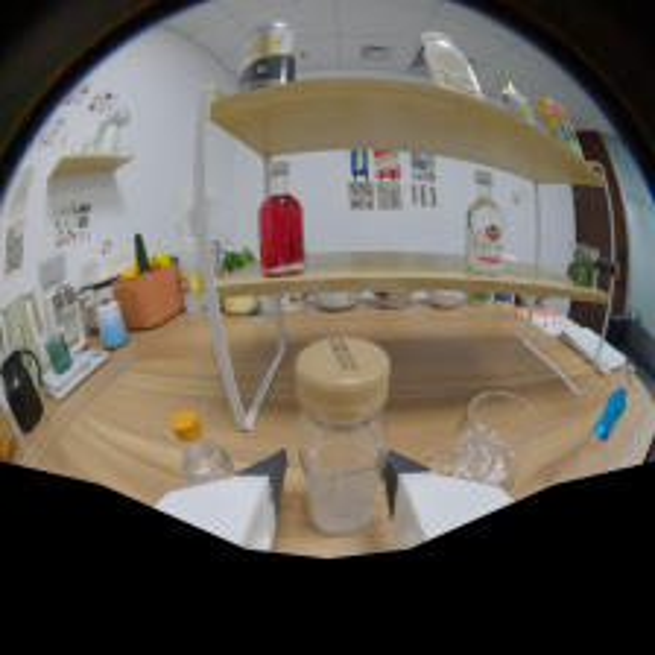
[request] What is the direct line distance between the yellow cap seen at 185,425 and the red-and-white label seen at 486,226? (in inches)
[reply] Approximately 10.6 in
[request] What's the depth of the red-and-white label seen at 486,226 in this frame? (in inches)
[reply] Approximately 6.8 in
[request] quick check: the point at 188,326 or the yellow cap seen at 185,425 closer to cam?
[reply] The yellow cap seen at 185,425
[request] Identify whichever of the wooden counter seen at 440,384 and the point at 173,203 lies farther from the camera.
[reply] The point at 173,203
